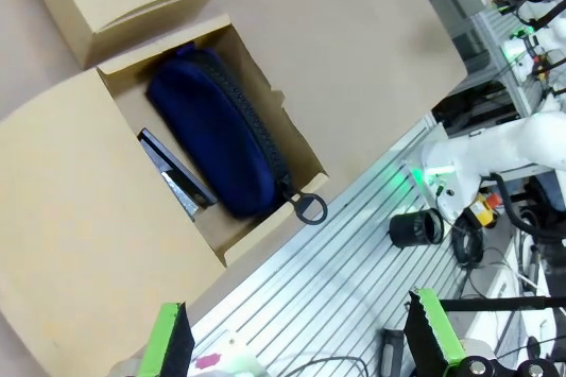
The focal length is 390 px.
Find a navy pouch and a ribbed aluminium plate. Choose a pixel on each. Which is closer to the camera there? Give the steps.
Navy pouch: at (198, 97), depth: about 42.1 cm
Ribbed aluminium plate: at (323, 297), depth: about 73.5 cm
Compare the depths: 42.1 < 73.5
Closer to the camera: navy pouch
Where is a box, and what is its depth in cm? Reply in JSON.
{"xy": [68, 223], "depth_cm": 30.6}
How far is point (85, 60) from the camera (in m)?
0.388
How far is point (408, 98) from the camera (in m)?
0.747
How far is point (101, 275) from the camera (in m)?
0.315
